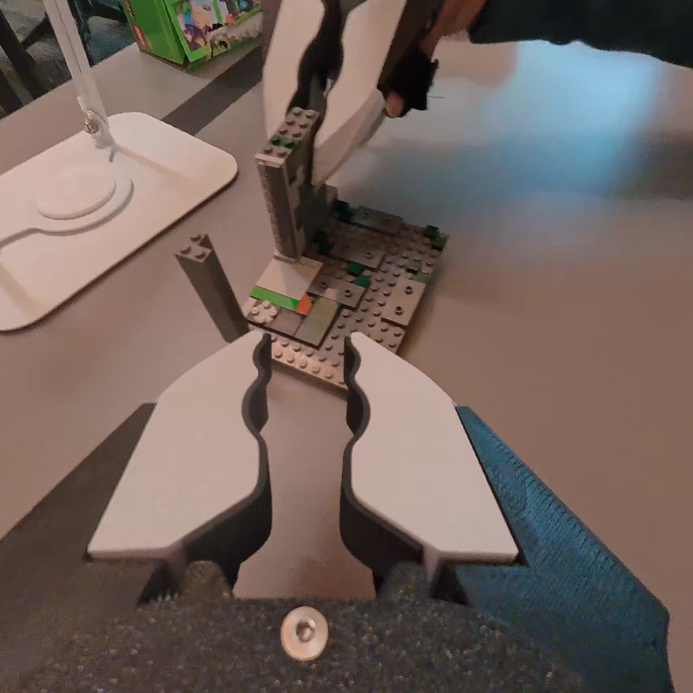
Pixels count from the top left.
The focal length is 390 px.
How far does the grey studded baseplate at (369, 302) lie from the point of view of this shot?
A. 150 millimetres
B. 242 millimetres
B
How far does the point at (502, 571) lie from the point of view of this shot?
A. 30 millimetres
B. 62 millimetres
B
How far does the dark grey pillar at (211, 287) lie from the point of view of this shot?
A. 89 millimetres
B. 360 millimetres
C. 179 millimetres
C
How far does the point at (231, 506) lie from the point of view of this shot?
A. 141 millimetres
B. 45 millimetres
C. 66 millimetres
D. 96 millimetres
C
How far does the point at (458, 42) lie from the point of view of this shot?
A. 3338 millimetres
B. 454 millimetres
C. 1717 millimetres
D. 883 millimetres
B
